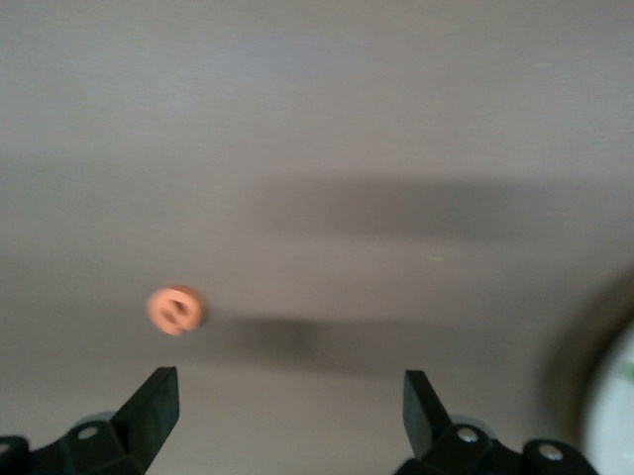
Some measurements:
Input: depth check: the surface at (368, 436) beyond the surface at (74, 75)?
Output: Yes
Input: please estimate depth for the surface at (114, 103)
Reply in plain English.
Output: It's 18.8cm away.
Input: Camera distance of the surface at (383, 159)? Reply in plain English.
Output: It's 19.1cm away.
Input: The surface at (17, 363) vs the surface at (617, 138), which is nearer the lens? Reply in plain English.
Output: Going with the surface at (617, 138).
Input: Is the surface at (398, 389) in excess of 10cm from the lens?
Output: Yes
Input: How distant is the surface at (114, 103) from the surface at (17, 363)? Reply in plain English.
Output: Estimated: 16.6cm.
